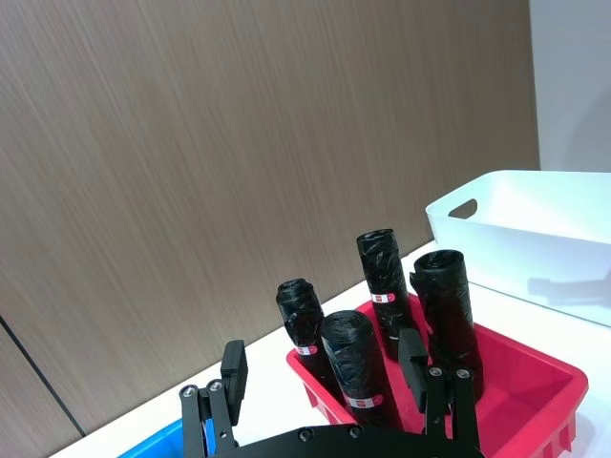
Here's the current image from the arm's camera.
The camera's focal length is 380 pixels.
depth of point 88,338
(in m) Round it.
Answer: 0.49 m
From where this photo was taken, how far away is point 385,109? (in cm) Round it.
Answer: 64 cm
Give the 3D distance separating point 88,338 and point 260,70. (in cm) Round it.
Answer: 43 cm
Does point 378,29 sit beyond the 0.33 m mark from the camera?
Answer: yes
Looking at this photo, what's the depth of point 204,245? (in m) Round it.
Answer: 0.54 m
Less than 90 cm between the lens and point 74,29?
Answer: yes
